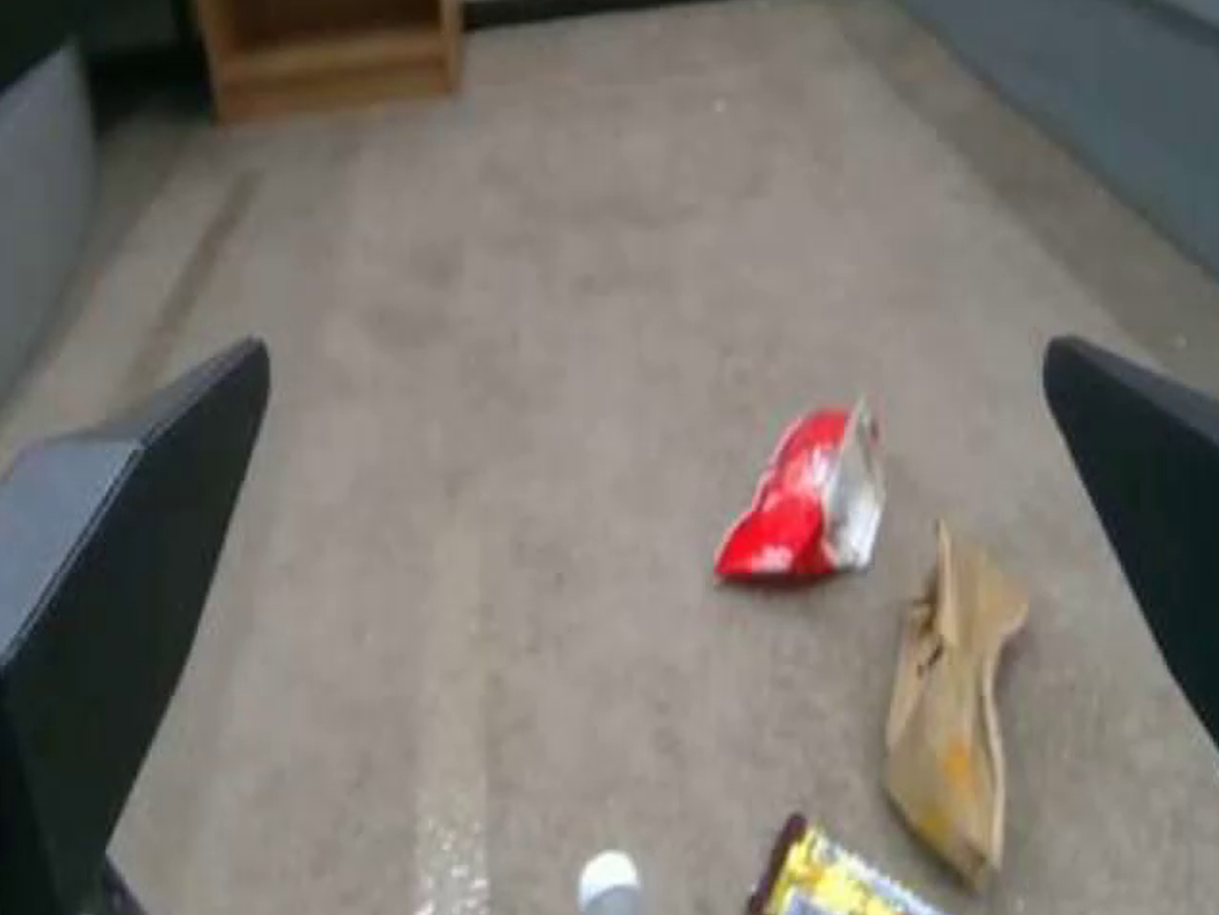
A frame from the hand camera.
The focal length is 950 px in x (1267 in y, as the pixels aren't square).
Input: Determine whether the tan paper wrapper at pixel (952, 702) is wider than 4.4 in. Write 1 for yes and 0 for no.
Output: 0
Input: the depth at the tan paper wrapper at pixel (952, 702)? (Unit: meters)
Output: 0.528 m
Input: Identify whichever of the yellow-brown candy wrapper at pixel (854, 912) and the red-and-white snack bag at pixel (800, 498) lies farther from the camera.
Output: the red-and-white snack bag
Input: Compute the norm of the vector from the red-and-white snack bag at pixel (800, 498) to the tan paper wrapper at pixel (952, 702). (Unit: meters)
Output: 0.174 m
